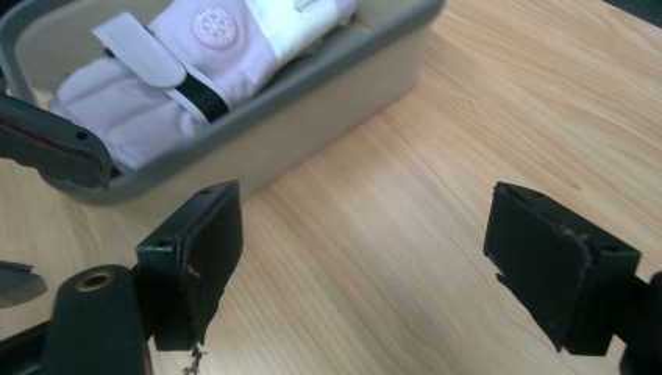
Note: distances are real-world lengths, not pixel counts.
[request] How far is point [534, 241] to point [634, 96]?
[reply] 0.288m
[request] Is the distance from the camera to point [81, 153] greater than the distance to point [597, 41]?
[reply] no
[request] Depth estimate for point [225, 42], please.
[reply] 0.229m
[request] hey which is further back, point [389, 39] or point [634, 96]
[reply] point [634, 96]
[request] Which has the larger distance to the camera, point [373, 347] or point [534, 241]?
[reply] point [373, 347]
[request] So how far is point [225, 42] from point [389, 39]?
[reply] 0.110m
